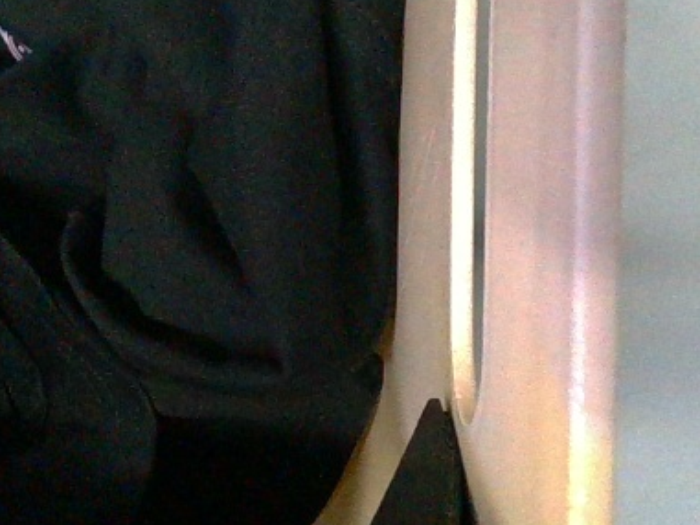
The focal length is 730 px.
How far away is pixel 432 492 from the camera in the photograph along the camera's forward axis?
0.250 feet

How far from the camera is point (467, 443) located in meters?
0.08

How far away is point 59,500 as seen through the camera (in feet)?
0.75

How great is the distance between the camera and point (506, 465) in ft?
0.24

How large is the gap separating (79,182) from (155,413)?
7.8 cm

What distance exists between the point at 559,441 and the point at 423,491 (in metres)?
0.02

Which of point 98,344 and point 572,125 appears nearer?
point 572,125

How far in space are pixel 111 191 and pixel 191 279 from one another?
42 mm

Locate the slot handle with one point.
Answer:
(469, 114)

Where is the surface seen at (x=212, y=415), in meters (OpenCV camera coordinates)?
(-0.041, 0.045, 0.219)

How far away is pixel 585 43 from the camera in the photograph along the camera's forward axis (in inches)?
2.31

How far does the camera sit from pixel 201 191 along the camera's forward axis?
0.670 ft

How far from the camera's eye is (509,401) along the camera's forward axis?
0.07m

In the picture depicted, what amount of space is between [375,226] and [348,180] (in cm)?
1.4

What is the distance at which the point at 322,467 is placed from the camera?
0.733 feet

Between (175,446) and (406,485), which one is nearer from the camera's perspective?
(406,485)

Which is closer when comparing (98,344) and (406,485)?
(406,485)

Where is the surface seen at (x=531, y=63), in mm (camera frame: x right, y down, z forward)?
(17, -19, 68)
